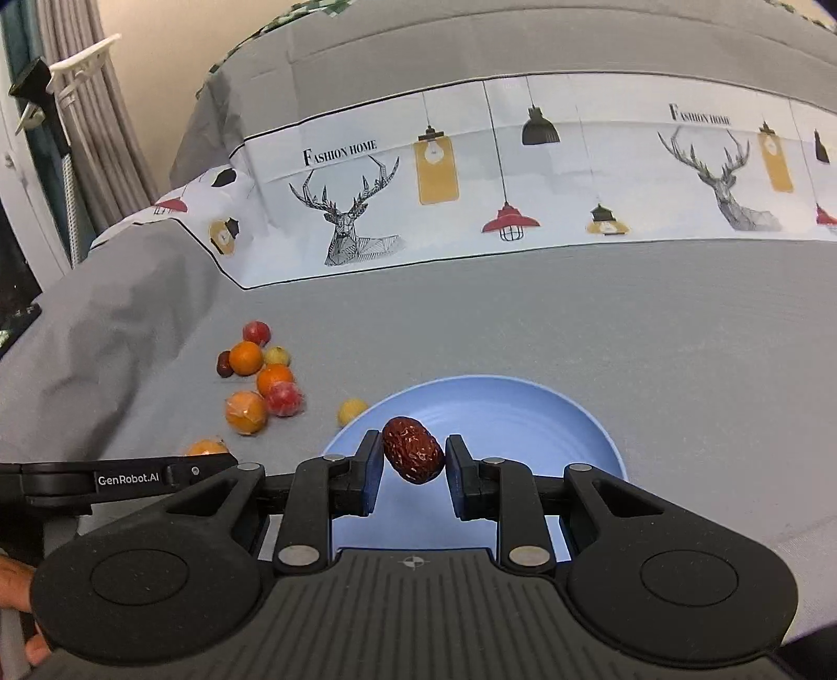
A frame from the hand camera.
the depth move for the orange at (245, 357) to reach the blue plate at (516, 419), relative to the camera, is closer
the depth move for the orange at (245, 357) to reach the dark wrinkled date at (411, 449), relative to the camera, is closer
direction to move the grey cloth at (109, 161) to reach the orange at (245, 357), left or right: right
Moving the orange at (245, 357) over to the blue plate at (516, 419) requires a horizontal shift in the frame to the right.
Camera depth of the grey cloth at (109, 161) relative to the orange at (245, 357): farther.
If the robot picked up the orange at (245, 357), it would carry it to the dark wrinkled date by moving it to the right in the frame.
